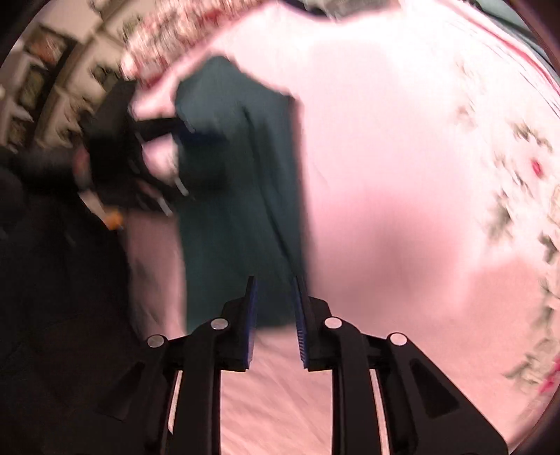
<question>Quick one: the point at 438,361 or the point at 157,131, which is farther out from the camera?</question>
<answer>the point at 157,131</answer>
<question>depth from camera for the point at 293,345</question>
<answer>17.3 centimetres</answer>
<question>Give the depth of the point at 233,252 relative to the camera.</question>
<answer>21.2 centimetres</answer>
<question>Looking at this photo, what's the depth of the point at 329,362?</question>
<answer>6.4 centimetres</answer>
